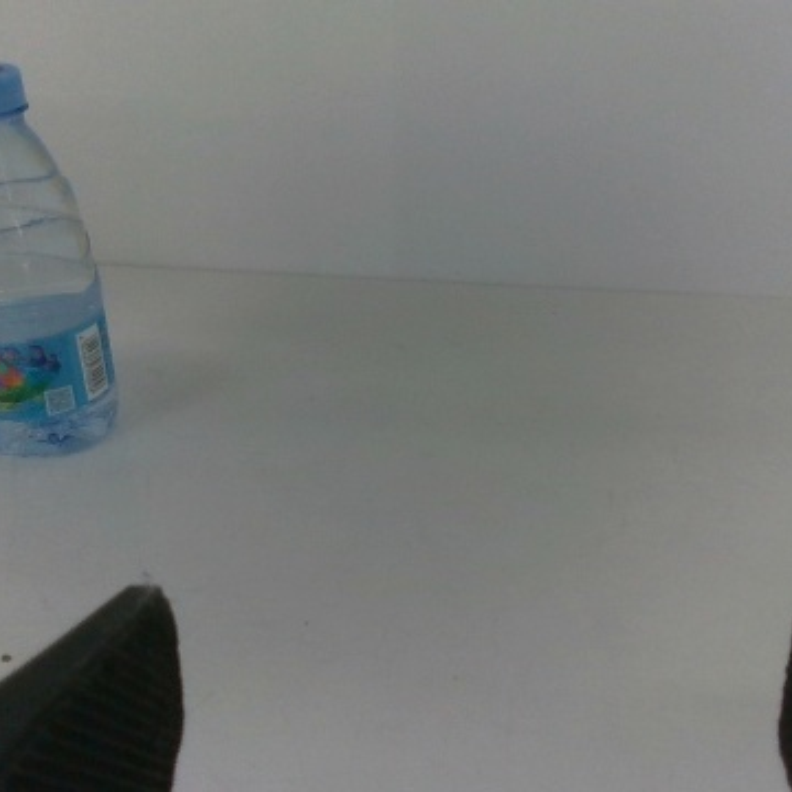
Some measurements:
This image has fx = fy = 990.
In this picture, how far from the camera is the bottle near (14,262), in inches?
Answer: 15.9 in
Tell me the sideways offset of the bottle near (14,262) relative to the end effector. (in inches)
Answer: left by 6.9 in
